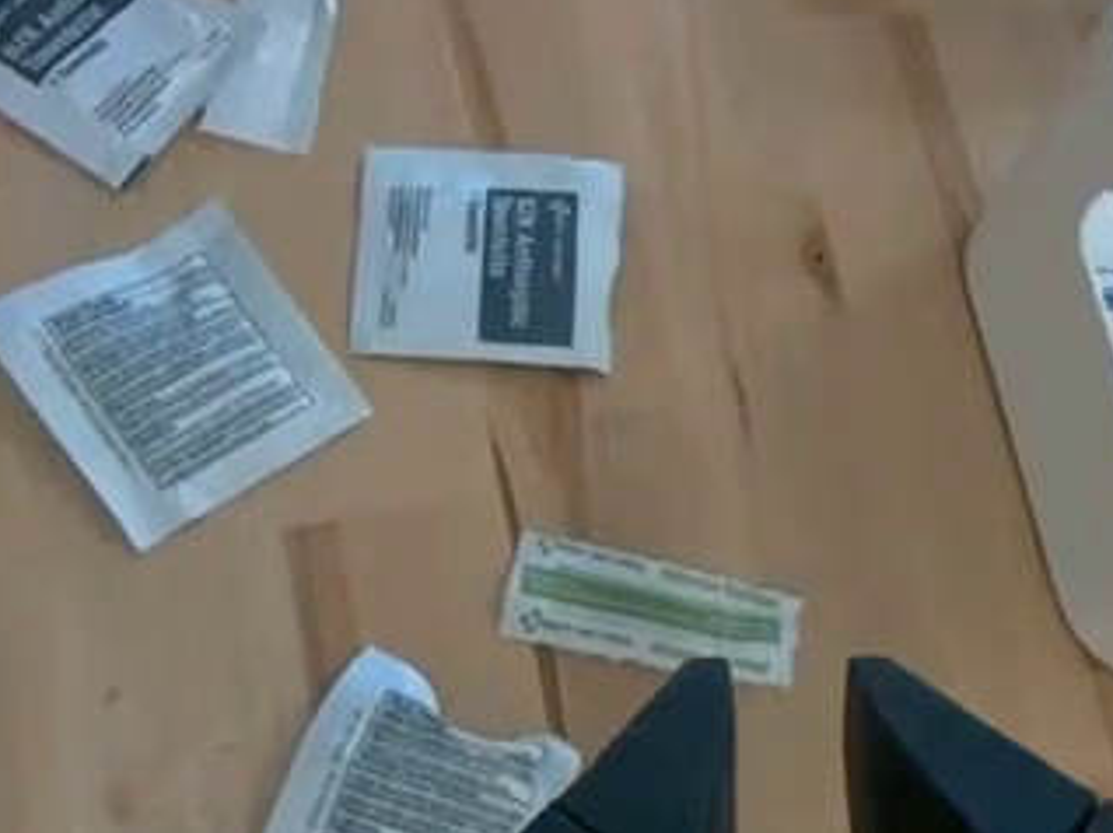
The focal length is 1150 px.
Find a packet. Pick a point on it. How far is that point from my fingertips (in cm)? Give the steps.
Where the fingertips would meet: pixel (814, 718), depth: about 10.9 cm
Packet: pixel (187, 386), depth: about 22.3 cm
Ahead = object depth - fingertip depth = 22.3 - 10.9 = 11.4 cm
Right of the fingertips: about -11.2 cm
Down from the fingertips: about -4.5 cm
Straight-line distance = sqrt(ahead^2 + right^2 + down^2) = sqrt(11.4^2 + (-11.2)^2 + (-4.5)^2) = 16.6 cm
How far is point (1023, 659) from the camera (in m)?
0.254
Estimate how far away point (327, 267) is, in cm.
24.0
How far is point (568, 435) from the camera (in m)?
0.242
